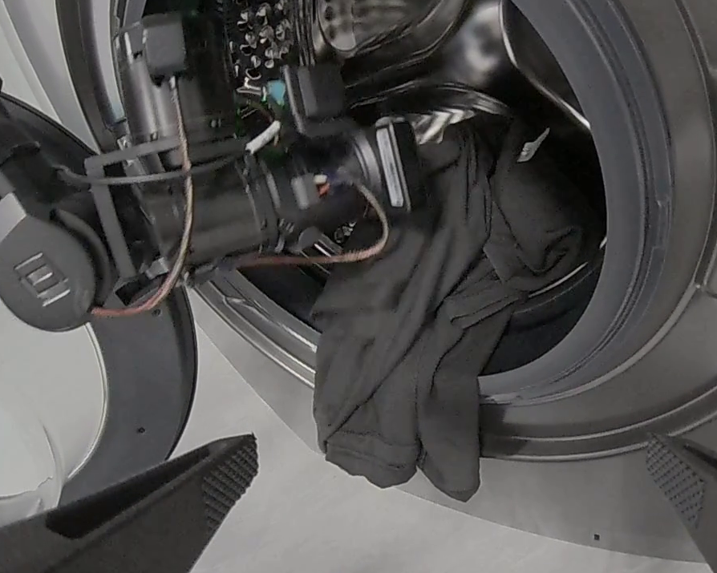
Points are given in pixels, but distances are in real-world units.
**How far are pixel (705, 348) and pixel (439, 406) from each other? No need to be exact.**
17 cm

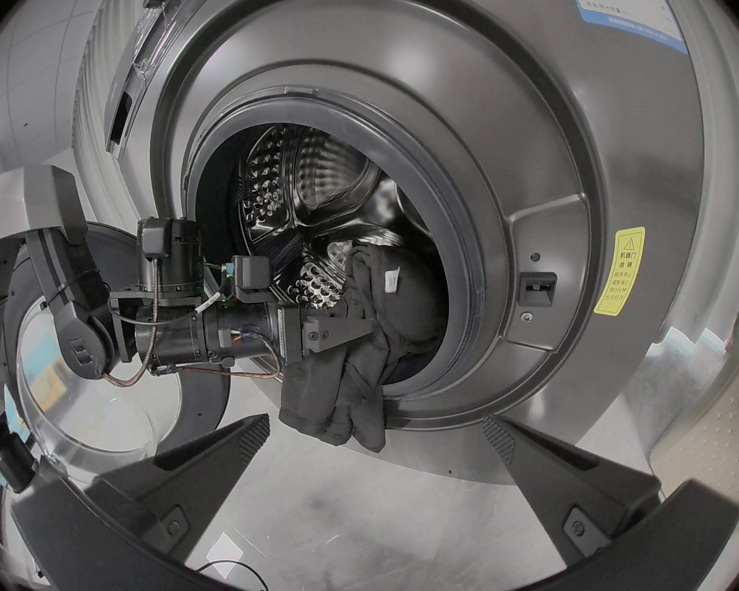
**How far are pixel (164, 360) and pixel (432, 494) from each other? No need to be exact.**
52 cm

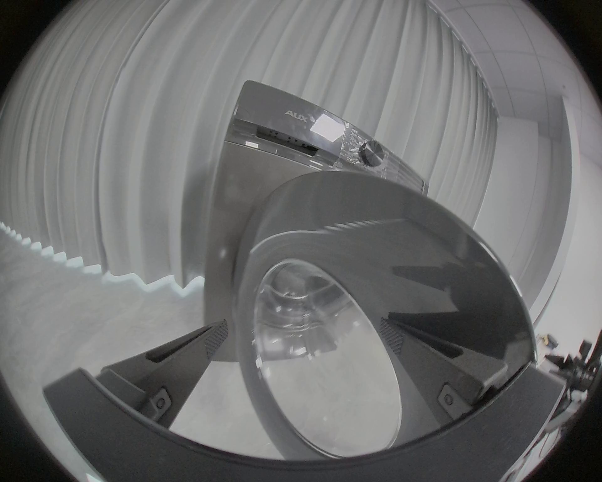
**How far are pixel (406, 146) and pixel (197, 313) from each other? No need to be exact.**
146 cm

